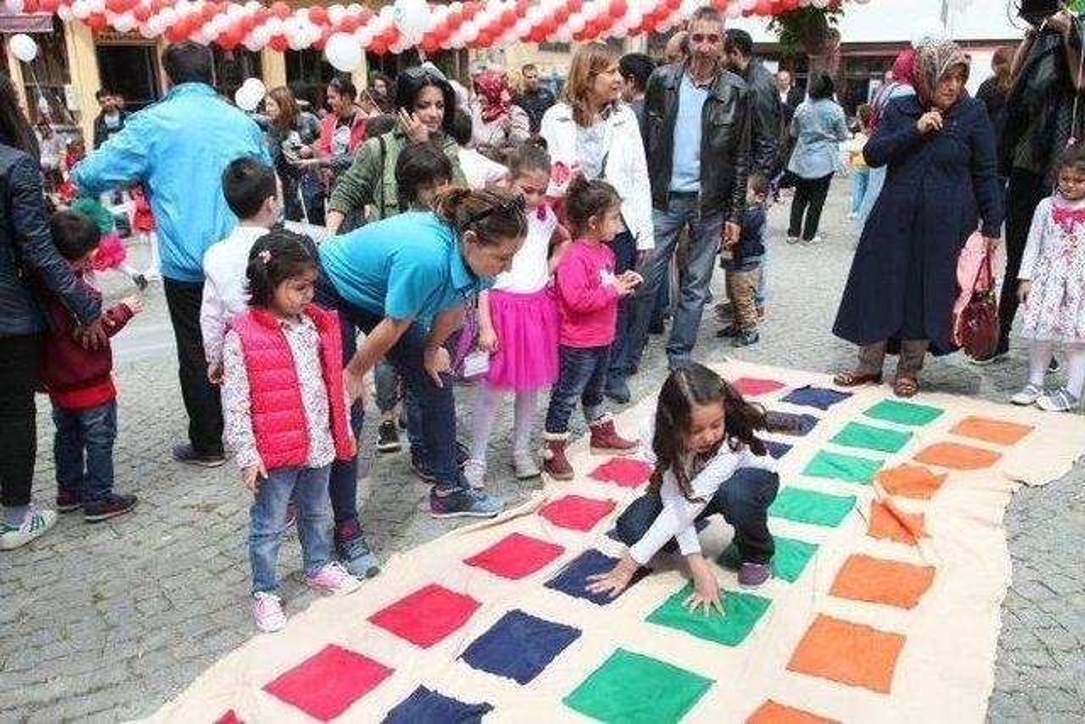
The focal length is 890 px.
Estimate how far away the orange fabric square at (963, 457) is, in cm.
389.5
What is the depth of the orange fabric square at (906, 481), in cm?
363.3
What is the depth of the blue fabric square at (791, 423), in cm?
426.6
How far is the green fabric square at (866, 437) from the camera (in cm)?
410.2
